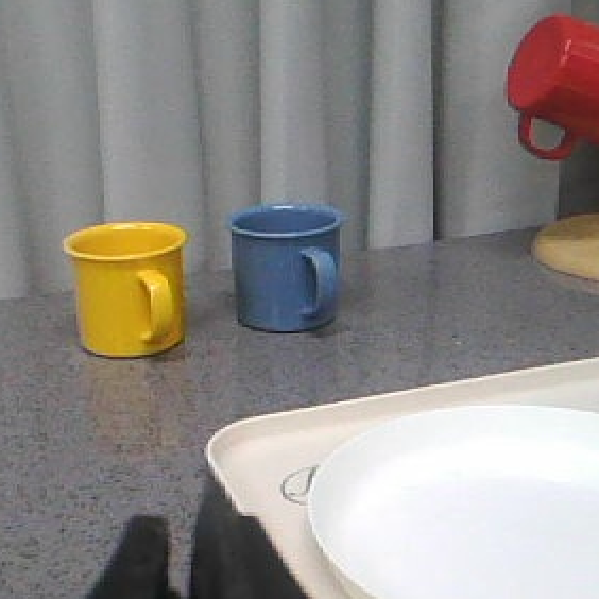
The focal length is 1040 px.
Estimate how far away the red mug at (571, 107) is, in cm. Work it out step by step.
Actual size ≈ 8.7 cm
Endpoints: (557, 157), (596, 27)
Size in the image = √((596 - 557)² + (157 - 27)²) = 136 px
Depth = focal length · actual size / size in the image = 1040 · 8.7 / 136 = 66.5 cm
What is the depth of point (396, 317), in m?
0.685
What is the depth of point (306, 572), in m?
0.413
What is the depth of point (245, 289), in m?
0.675
